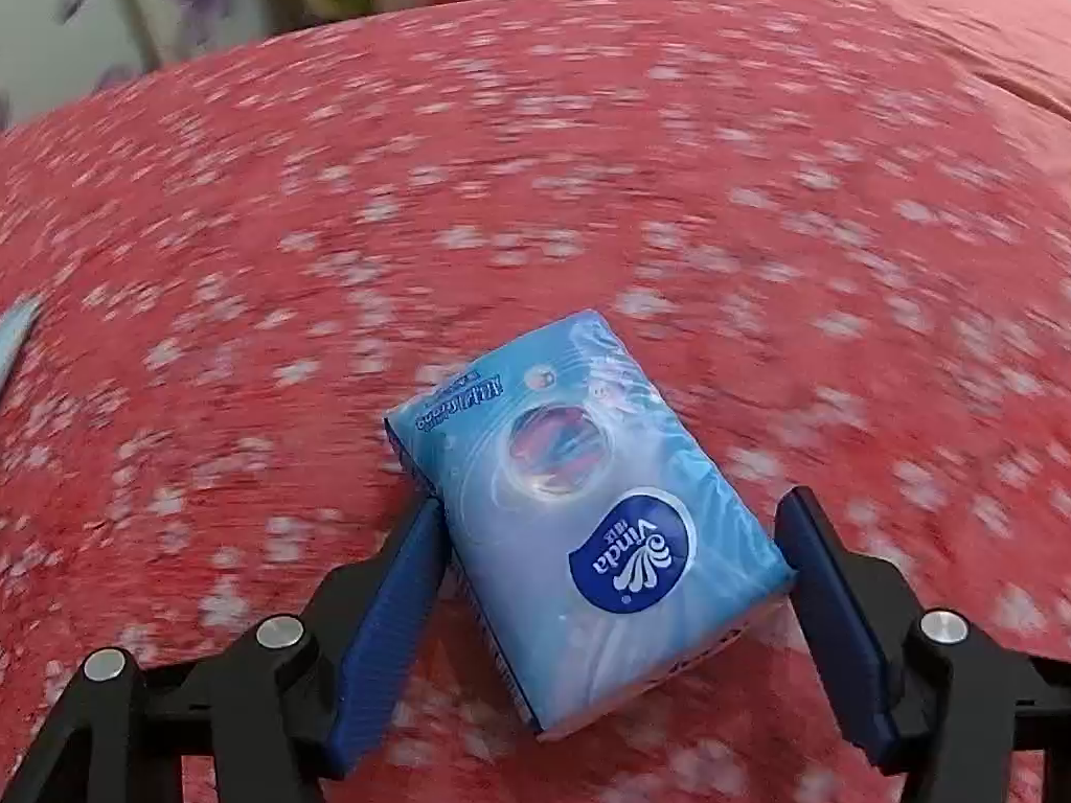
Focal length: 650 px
- the tissue pack measured width: 4 cm
- the tissue pack distance from lens: 10 cm
